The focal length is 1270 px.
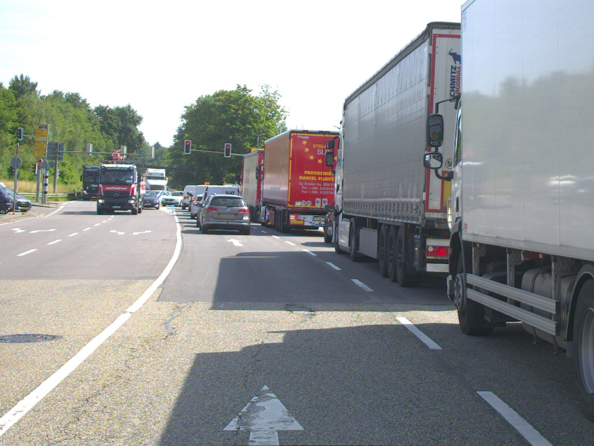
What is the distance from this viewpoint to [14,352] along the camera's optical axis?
39.9ft

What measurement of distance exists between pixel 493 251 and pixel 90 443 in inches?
258

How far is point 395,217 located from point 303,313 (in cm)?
677

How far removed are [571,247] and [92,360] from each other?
15.3 feet

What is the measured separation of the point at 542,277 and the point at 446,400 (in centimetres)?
183

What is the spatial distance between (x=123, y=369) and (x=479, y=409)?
3.38m

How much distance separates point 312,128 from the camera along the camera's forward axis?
1890 inches

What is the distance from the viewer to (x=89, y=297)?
18379 millimetres

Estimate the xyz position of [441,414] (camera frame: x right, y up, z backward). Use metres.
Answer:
(1.03, -1.35, -9.02)

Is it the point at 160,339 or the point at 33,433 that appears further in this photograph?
the point at 160,339

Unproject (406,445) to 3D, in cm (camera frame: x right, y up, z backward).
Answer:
(68, -137, -788)

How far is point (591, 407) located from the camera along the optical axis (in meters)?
8.95

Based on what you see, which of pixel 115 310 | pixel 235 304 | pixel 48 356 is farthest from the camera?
pixel 235 304

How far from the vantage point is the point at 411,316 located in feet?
54.4

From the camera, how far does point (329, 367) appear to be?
1142cm

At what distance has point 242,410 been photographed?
9.18m

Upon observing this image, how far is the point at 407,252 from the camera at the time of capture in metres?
22.1

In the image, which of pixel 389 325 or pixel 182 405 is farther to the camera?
pixel 389 325

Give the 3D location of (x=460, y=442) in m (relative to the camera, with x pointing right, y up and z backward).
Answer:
(1.04, -1.38, -8.08)

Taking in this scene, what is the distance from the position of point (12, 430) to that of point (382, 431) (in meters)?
2.40

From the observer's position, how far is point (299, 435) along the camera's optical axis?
826 centimetres

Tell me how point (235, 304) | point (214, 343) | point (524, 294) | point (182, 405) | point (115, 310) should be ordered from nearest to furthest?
1. point (182, 405)
2. point (524, 294)
3. point (214, 343)
4. point (115, 310)
5. point (235, 304)
